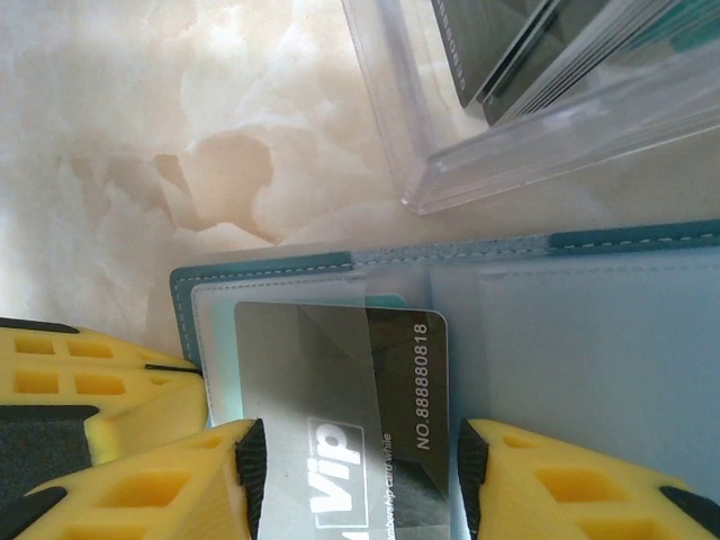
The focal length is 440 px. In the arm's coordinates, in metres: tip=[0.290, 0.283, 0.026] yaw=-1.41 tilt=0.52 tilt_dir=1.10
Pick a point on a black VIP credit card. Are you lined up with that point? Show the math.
Black VIP credit card: pixel (345, 383)
Going straight down, the gripper lands at: (374, 428)
Error right in the picture ≈ -0.008 m
Error up in the picture ≈ 0.009 m
Picture right, in the arm's axes = (cos(yaw), sin(yaw)) = (cos(-1.41), sin(-1.41)) = (0.160, -0.987)
Picture up, in the arm's axes = (-sin(yaw), cos(yaw)) = (0.987, 0.160)
Move = error right * picture right + error up * picture up = -0.008 * (0.160, -0.987) + 0.009 * (0.987, 0.160) = (0.008, 0.009) m
Target = tip + move = (0.290, 0.283) + (0.008, 0.009) = (0.298, 0.292) m
Length of the move = sqrt(0.008^2 + 0.009^2) = 0.012 m
Lined up (within 0.02 m)? 0.012 < 0.02, so yes
